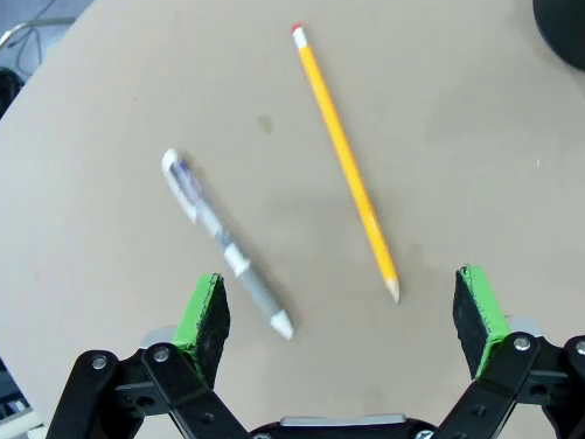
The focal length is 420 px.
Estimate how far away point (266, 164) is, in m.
0.27
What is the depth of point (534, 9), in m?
0.23
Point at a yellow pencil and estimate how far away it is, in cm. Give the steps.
Pixel: (318, 83)
Endpoints: (296, 25), (399, 299)
Apparent span = sqrt((399 - 296)**2 + (299 - 25)**2) = 293 px
Real span ~ 18.2 cm
Depth = focal length * real span / apparent span = 420 * 18.2 / 293 = 26.1 cm
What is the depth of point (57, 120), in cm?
30.2
